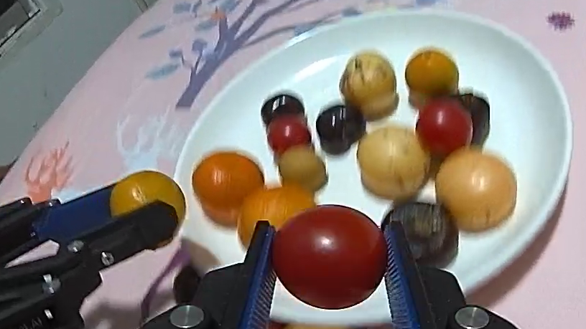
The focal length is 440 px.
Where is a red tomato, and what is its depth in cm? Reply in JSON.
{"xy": [328, 254], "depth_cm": 10.5}
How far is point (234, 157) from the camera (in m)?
0.269
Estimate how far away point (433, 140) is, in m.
0.237
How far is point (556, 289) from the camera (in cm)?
19.0
